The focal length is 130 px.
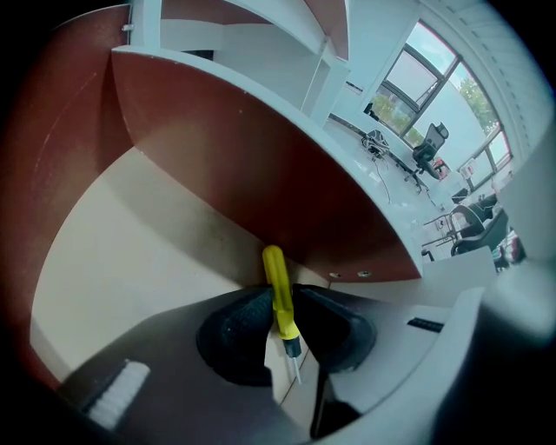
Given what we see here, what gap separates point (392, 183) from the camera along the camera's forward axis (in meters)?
1.449

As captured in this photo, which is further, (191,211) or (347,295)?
(191,211)

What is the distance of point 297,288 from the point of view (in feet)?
0.316

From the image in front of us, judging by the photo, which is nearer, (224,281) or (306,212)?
(306,212)

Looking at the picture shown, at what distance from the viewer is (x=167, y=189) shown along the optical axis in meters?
0.094

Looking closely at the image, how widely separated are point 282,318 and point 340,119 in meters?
2.727

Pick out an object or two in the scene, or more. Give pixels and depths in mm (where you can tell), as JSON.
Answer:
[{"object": "open drawer", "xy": [129, 252]}, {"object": "yellow-handled screwdriver", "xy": [278, 287], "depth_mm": 108}]

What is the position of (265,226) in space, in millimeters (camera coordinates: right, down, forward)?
(-11, 5, 97)

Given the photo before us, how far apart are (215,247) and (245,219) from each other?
3.5 cm

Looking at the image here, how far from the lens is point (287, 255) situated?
125 mm

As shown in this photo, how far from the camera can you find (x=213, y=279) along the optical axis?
0.304 feet

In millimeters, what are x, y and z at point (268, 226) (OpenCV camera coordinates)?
(-8, 5, 94)

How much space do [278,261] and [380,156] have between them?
2.512 m

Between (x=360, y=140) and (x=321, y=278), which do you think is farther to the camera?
(x=360, y=140)

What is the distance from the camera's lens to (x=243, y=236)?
116mm

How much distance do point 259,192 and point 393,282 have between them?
126 mm

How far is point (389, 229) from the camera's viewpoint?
49 mm

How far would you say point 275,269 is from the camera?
0.112m
